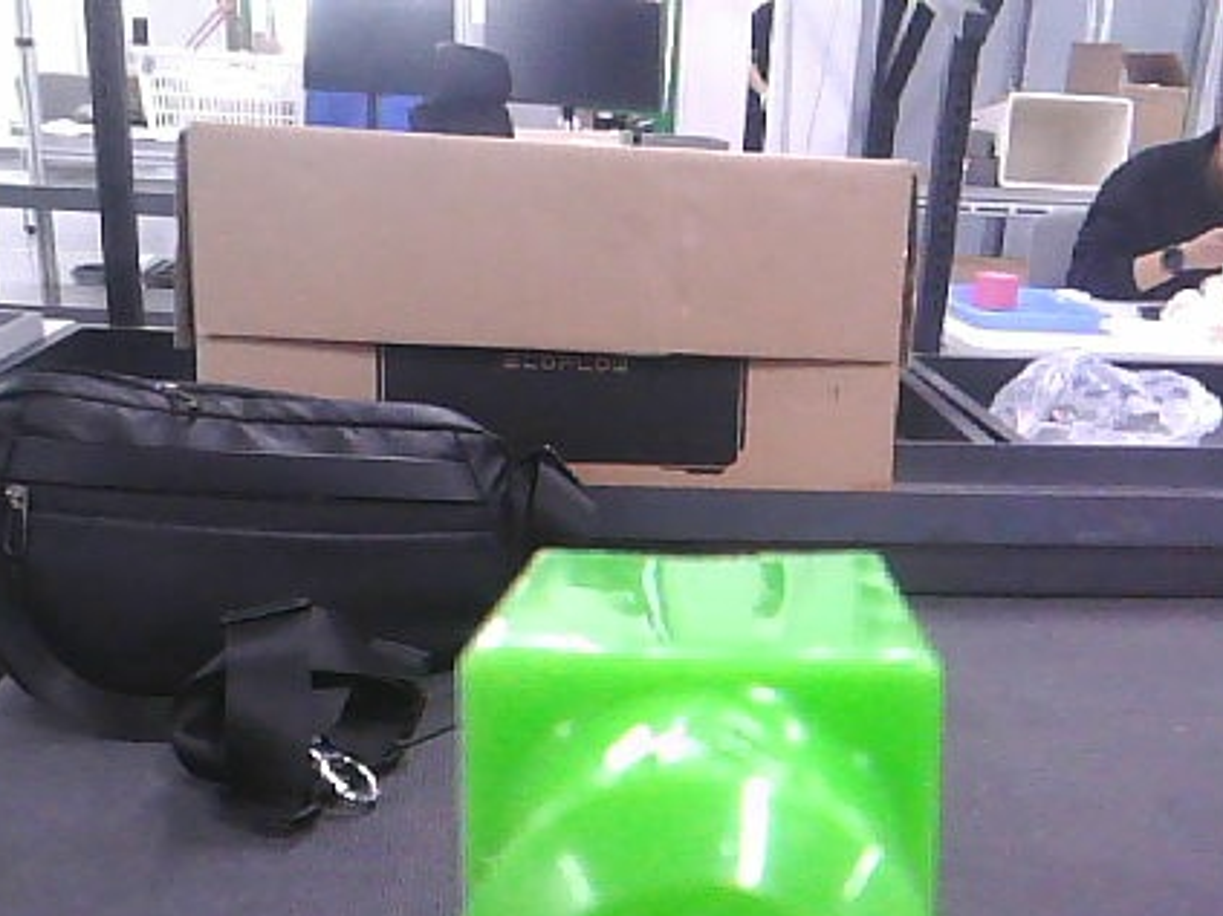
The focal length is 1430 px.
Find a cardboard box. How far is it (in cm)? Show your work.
Location: (683, 316)
Edge pixels: (193, 290), (903, 329)
Apparent span = sqrt((903 - 193)^2 + (329 - 290)^2) = 711 px
True span ≈ 44.6 cm
Depth = focal length * true span / apparent span = 1430 * 44.6 / 711 = 89.7 cm
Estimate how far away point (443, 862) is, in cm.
63.4
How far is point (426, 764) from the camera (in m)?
0.719
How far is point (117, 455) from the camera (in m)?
0.740
